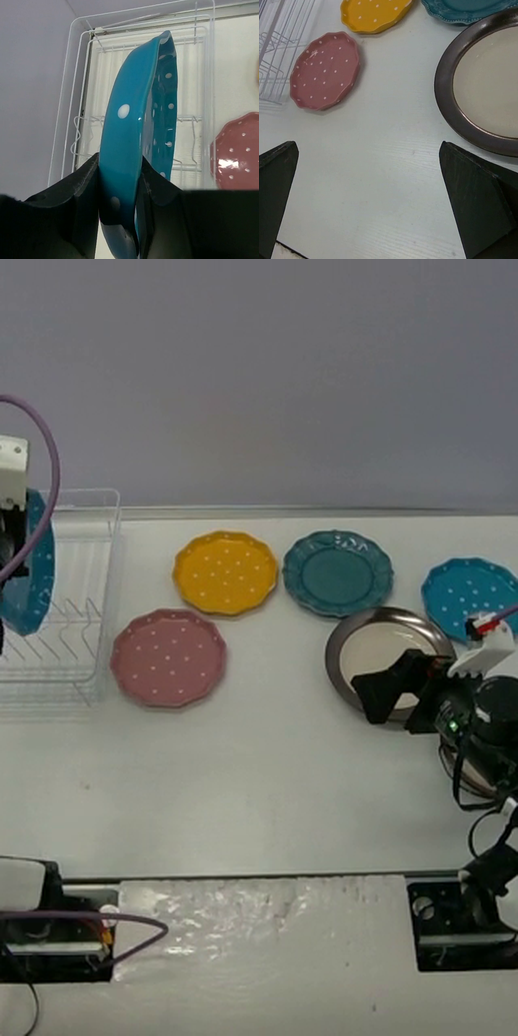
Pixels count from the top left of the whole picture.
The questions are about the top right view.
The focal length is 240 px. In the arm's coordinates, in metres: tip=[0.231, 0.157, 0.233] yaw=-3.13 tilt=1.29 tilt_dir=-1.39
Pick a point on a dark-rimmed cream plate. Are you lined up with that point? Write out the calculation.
Dark-rimmed cream plate: at (514, 78)
Where the gripper would land if lowered vertically: (450, 182)
Gap right in the image: about 0.108 m
Gap up in the image: about 0.140 m
Image right, in the arm's axes = (cos(yaw), sin(yaw)) = (cos(-3.13), sin(-3.13)) = (-1.000, -0.012)
Image up, in the arm's axes = (-sin(yaw), cos(yaw)) = (0.012, -1.000)
Move = gap right * image right + gap up * image up = 0.108 * (-1.000, -0.012) + 0.140 * (0.012, -1.000) = (-0.106, -0.141) m
New position = tip + move = (0.231, 0.157) + (-0.106, -0.141) = (0.125, 0.016) m
Length of the move = sqrt((-0.106)^2 + (-0.141)^2) = 0.176 m
Lined up (within 0.02 m)? 0.176 >= 0.02, so no
